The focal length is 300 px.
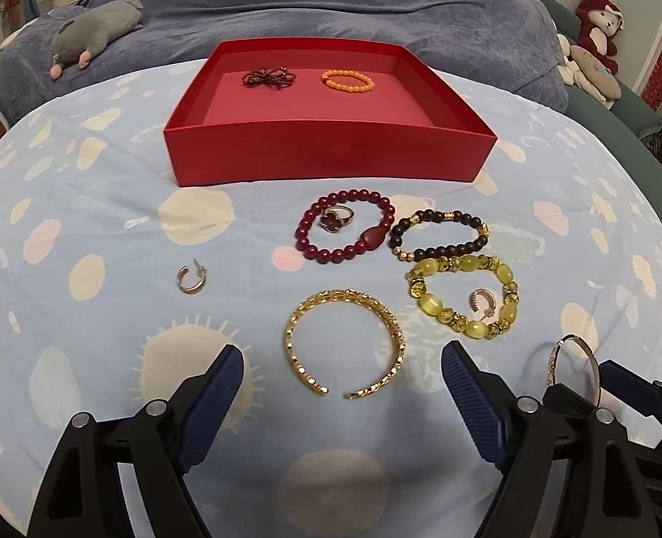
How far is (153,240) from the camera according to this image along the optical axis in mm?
166

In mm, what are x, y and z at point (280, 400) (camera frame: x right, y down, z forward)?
(-23, 61, 128)

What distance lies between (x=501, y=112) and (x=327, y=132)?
0.338 meters

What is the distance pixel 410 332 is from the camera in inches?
6.01

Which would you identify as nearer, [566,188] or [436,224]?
[436,224]

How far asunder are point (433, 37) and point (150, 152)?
956 mm

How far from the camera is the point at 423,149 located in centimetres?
19.7

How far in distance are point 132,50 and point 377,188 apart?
3.100 feet

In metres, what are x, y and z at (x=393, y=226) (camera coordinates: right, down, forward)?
(0.039, -0.027, 0.186)

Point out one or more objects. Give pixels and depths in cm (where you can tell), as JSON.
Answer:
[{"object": "dark bead bracelet", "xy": [439, 236]}, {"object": "red box", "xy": [329, 152], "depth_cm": 19.0}, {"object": "yellow bead bracelet", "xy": [466, 295]}, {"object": "orange bead bracelet", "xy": [348, 80]}, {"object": "red bead bracelet", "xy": [347, 227]}, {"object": "gold cuff bracelet", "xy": [344, 343]}]

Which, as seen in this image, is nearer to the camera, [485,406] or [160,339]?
[485,406]

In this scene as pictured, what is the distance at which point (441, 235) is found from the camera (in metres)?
0.192

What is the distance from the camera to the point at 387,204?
0.646 feet

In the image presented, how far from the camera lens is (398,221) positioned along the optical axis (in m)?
0.195

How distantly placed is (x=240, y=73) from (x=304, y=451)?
0.402m

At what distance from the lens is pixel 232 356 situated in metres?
0.107

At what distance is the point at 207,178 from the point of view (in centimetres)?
18.9

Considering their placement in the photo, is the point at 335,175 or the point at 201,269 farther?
the point at 335,175
